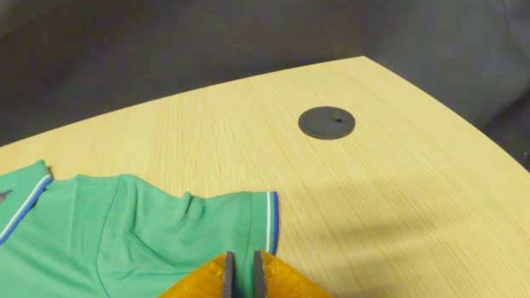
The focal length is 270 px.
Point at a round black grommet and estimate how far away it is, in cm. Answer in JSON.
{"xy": [326, 122], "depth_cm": 27.6}
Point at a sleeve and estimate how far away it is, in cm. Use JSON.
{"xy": [245, 221], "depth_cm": 18.0}
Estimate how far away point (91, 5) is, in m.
0.260
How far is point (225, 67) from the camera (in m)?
0.365
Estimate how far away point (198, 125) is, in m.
0.307
